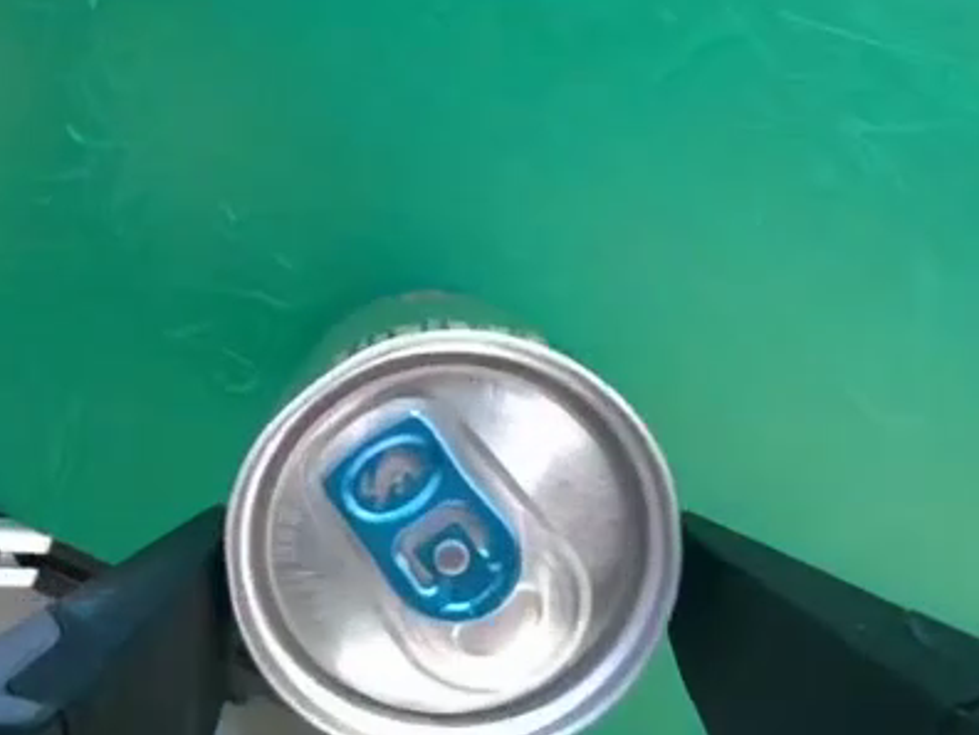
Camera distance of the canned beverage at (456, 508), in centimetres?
8.9
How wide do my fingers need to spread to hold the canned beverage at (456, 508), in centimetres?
5.0
